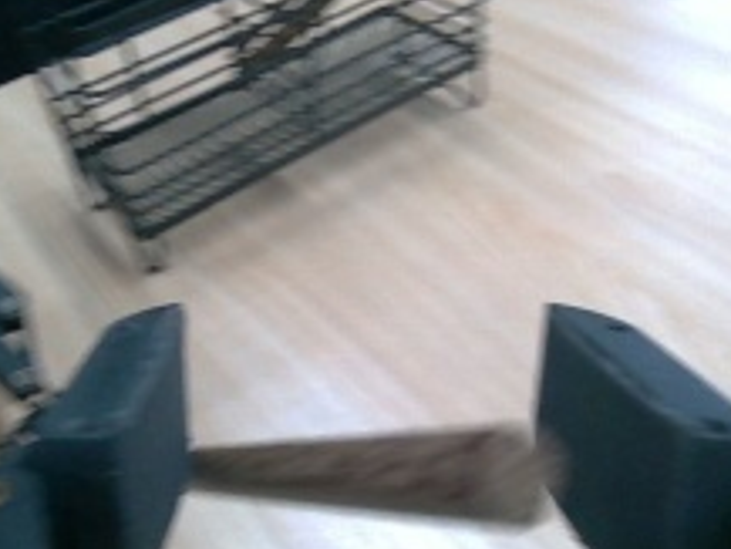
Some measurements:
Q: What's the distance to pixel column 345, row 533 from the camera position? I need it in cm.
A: 24 centimetres from the camera.
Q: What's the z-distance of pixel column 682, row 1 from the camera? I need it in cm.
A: 49 centimetres from the camera.
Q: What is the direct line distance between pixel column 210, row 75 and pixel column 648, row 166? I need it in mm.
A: 258 millimetres
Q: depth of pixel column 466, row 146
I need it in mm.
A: Its depth is about 390 millimetres.
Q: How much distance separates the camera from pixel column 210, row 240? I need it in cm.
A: Estimated at 35 centimetres.
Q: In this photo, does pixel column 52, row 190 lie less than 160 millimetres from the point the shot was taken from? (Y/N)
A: N
